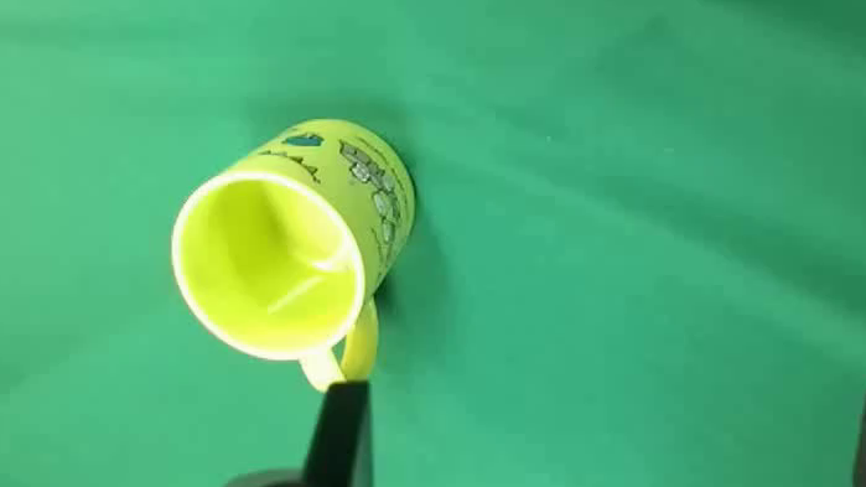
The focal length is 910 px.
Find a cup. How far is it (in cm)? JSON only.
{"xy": [294, 226], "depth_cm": 47.1}
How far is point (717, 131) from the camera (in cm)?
41.4
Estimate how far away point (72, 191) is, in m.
0.494
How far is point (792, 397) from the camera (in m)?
0.460
